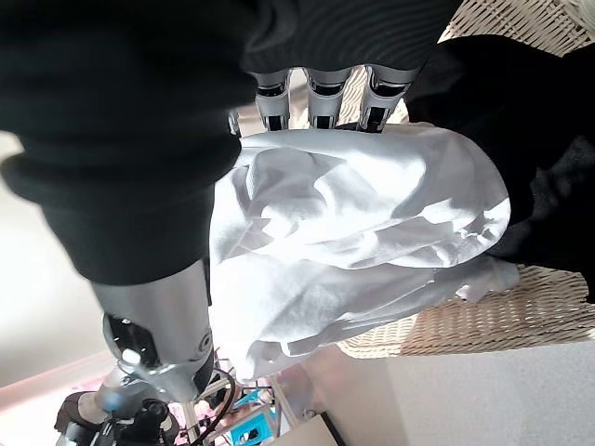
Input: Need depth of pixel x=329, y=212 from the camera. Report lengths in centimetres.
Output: 12.6 cm
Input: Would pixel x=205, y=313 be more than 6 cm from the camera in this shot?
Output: yes
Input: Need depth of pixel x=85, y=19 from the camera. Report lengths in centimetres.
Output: 4.1 cm
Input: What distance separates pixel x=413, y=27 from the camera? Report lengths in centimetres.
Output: 7.4 cm
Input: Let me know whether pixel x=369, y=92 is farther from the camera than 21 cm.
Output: no
